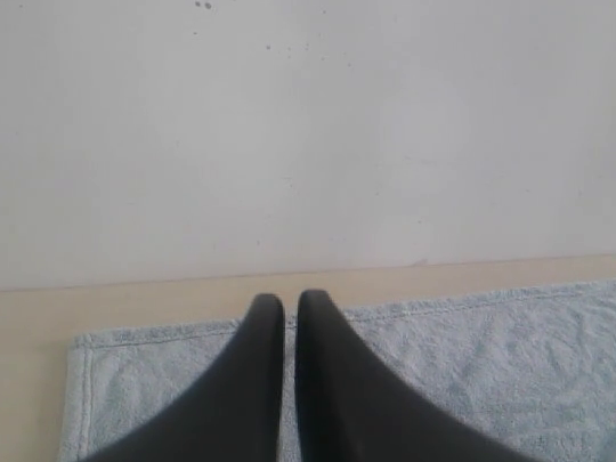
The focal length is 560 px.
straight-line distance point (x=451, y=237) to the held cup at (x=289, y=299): Not in frame
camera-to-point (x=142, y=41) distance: 54.1 cm
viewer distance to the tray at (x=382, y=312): Not in view
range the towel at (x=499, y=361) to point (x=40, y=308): 49.3 cm
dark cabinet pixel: Not in frame
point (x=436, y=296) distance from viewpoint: 70.3 cm
